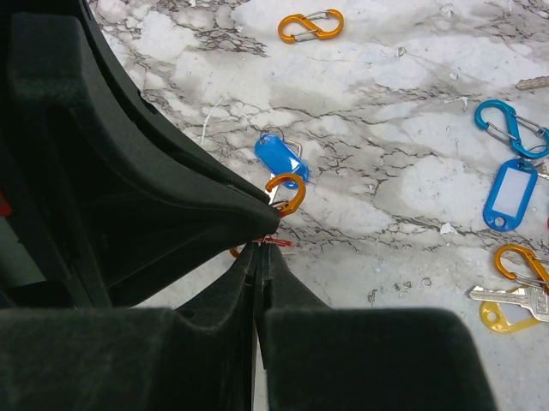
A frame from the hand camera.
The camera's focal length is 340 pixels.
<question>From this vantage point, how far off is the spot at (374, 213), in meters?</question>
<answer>0.232</answer>
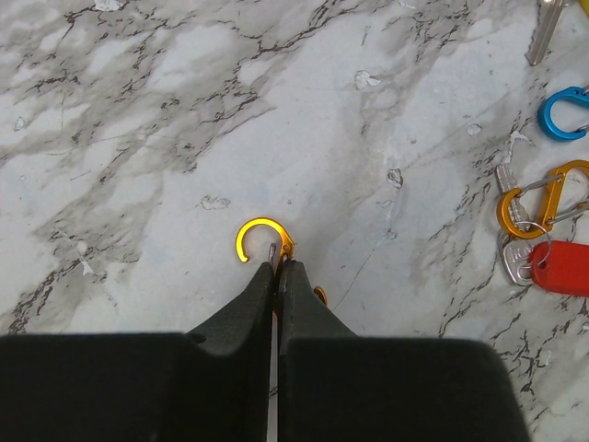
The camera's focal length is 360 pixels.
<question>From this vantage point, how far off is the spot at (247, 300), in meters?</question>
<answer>0.099</answer>
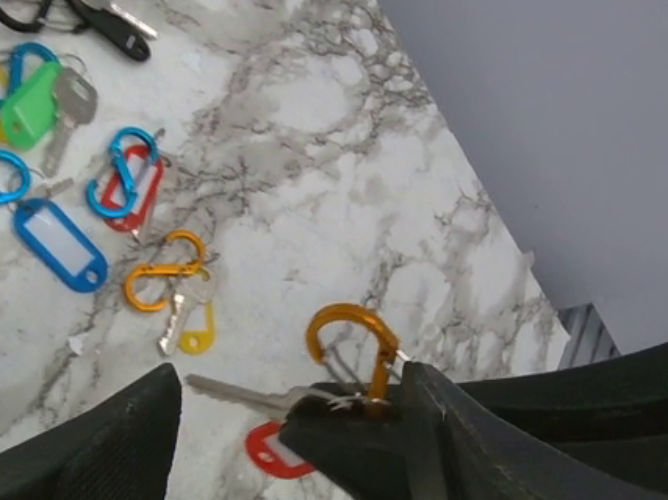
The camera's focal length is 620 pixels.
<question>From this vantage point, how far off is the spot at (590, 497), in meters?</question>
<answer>0.066</answer>
